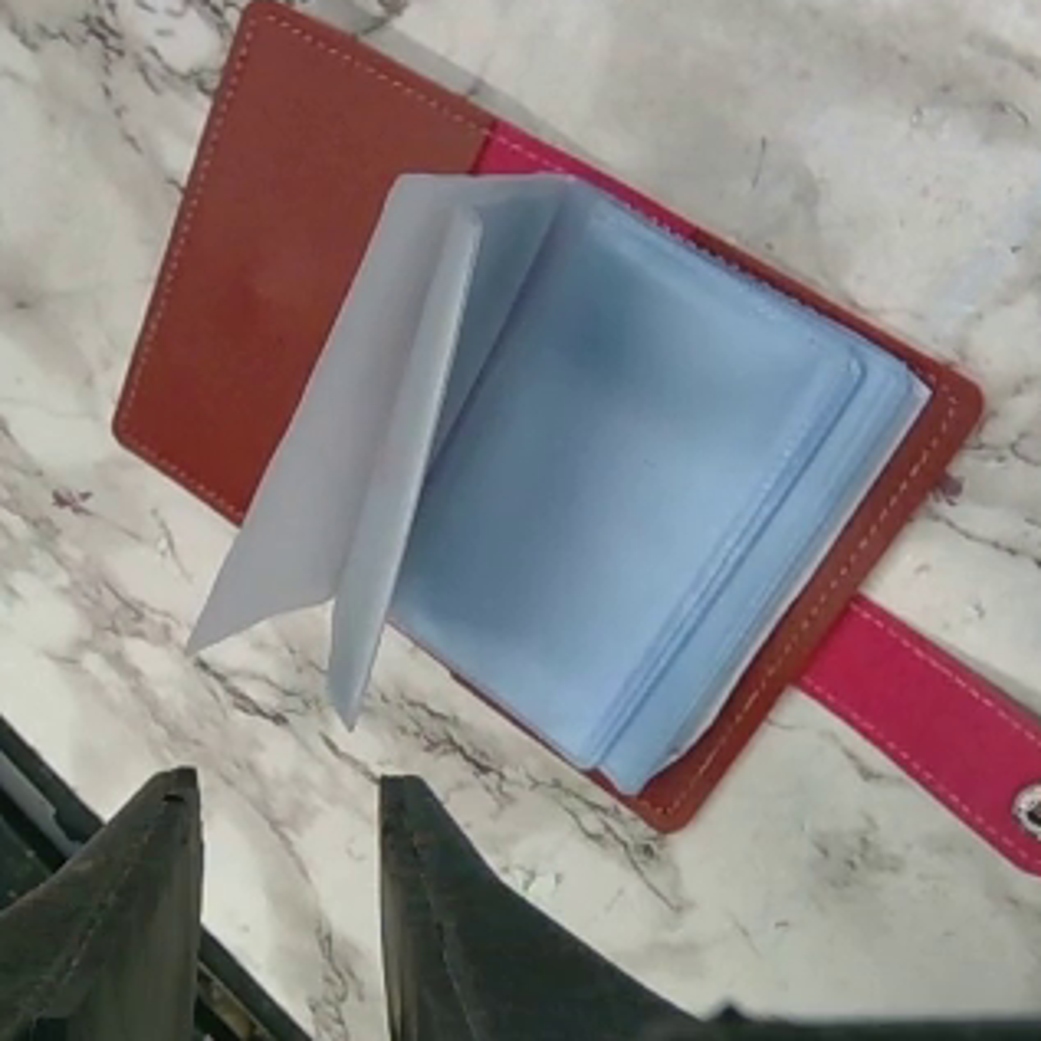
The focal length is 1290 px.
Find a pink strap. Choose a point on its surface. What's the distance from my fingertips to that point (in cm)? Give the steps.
Where the fingertips would meet: at (288, 799), depth ≈ 14.9 cm
Pink strap: at (990, 760), depth ≈ 21.8 cm
Ahead = object depth − fingertip depth = 21.8 − 14.9 = 6.9 cm
Right of the fingertips ≈ 11.7 cm
Down from the fingertips ≈ 0.3 cm
Straight-line distance = √(ahead² + right² + down²) = √(6.9² + 11.7² + 0.3²) = 13.6 cm
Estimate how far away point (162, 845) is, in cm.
11.8
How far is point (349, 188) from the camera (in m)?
0.26
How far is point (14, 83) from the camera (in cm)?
31.5
